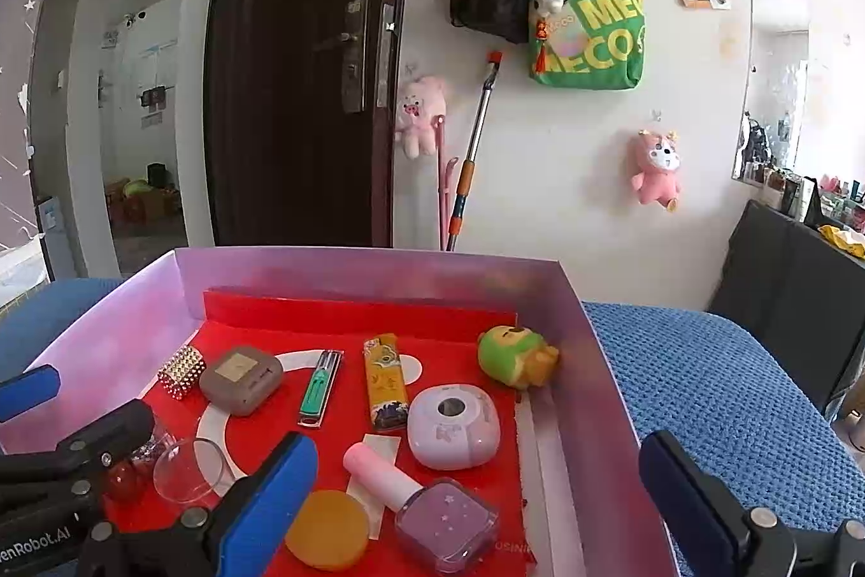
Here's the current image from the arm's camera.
In the depth comparison of the lilac round case near 452,419 and the orange disc near 328,534, the closer one is the orange disc.
For the lilac round case near 452,419, the width is 2 in.
Looking through the camera, the nail polish bottle near 442,523 is about 6 in away.
